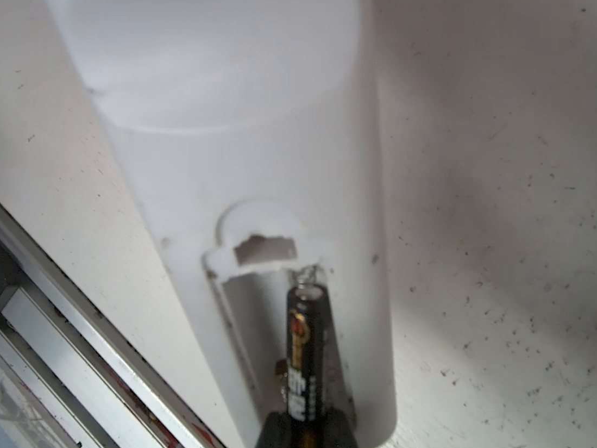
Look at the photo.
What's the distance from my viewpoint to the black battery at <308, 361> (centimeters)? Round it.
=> about 8 centimeters
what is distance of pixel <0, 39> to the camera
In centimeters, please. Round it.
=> about 23 centimeters
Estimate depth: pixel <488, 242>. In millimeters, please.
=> about 182 millimeters
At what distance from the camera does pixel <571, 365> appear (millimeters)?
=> about 175 millimeters
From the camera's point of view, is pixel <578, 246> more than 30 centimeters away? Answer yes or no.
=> no
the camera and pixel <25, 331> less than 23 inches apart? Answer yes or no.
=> yes
